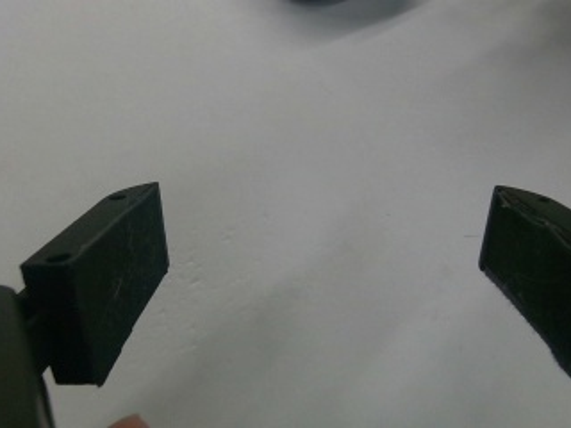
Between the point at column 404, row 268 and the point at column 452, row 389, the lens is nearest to the point at column 452, row 389.
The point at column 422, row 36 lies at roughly 0.259 m from the camera.
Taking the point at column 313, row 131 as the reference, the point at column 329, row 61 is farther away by 0.033 m.
